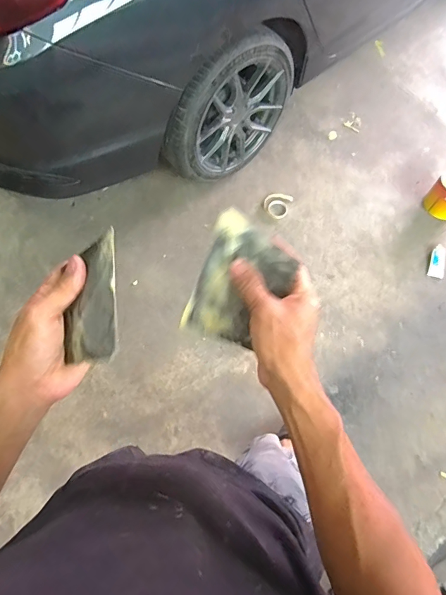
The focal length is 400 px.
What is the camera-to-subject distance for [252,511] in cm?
44.2

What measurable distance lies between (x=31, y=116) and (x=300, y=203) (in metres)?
1.030

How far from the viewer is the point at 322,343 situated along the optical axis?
145.8cm

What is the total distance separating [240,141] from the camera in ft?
5.283

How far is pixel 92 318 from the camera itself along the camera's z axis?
1.231 ft

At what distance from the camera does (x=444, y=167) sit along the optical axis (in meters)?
1.779

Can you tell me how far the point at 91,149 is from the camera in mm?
1187

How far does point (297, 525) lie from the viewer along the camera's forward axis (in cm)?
49.8

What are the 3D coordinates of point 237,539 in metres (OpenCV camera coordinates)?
(0.014, 0.220, 0.376)

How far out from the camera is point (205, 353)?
146.0 centimetres

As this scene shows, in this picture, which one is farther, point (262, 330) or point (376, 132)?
point (376, 132)

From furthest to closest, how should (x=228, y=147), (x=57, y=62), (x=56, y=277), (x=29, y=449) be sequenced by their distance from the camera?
(x=228, y=147), (x=29, y=449), (x=57, y=62), (x=56, y=277)

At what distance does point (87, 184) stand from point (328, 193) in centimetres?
98.7

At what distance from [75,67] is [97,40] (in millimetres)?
225

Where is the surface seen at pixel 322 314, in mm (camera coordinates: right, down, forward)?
(386, 65, 1539)

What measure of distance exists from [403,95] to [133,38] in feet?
4.296

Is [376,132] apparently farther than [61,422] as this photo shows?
Yes

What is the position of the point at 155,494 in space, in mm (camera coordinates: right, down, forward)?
(-61, 179, 377)

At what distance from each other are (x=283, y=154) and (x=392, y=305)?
81.0cm

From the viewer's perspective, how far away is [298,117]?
1880 millimetres

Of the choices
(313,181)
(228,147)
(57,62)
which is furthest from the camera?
(313,181)

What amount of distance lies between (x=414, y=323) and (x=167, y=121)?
1139 millimetres

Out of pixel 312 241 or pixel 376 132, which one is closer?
pixel 312 241
